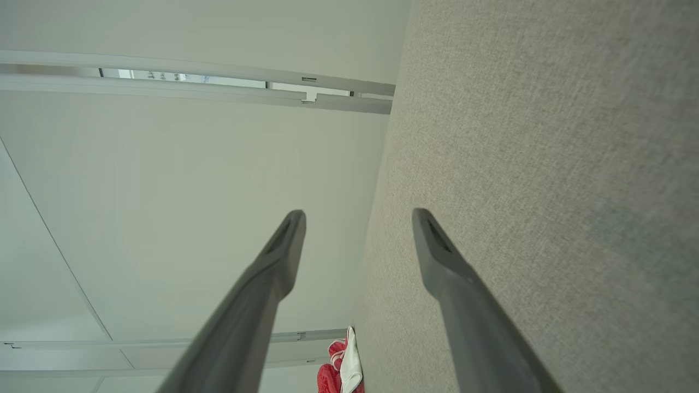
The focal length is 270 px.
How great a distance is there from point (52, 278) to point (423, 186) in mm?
1212

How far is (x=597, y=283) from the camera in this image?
112mm

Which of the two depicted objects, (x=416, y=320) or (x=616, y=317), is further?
(x=416, y=320)

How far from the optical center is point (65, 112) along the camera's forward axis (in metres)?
0.617

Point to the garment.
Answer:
(341, 371)

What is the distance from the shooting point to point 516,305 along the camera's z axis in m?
0.152

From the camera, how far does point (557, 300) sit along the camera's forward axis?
129mm

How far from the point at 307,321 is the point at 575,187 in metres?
1.179

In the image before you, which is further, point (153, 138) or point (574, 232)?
point (153, 138)

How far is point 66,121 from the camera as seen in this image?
0.628 metres

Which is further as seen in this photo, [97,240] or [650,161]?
[97,240]

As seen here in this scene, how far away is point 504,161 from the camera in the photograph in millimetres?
162

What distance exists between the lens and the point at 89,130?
64.4 centimetres

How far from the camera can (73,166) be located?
682 mm

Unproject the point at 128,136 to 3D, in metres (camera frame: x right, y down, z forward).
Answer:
(-0.560, -0.153, 0.664)

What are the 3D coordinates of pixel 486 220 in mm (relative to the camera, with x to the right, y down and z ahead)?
(90, 16, 176)

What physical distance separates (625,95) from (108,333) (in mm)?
1477

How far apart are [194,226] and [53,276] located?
1.676 ft
